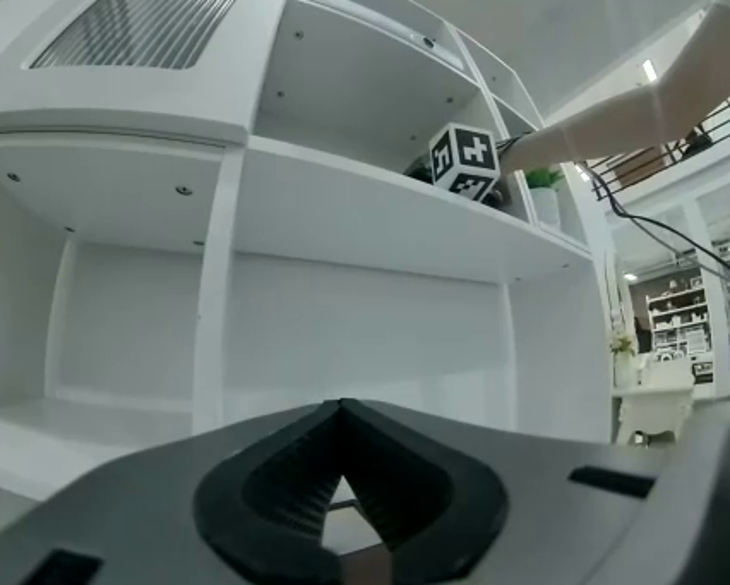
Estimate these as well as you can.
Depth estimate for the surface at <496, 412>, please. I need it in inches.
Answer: 23.1 inches
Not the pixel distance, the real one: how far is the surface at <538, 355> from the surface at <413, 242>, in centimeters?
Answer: 48.9 centimeters
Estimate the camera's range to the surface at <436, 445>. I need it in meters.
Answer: 0.072 meters
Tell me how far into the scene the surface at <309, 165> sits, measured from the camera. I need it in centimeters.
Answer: 19.3 centimeters
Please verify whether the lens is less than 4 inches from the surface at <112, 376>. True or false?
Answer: False
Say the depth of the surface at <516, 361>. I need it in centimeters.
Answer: 64.7 centimeters
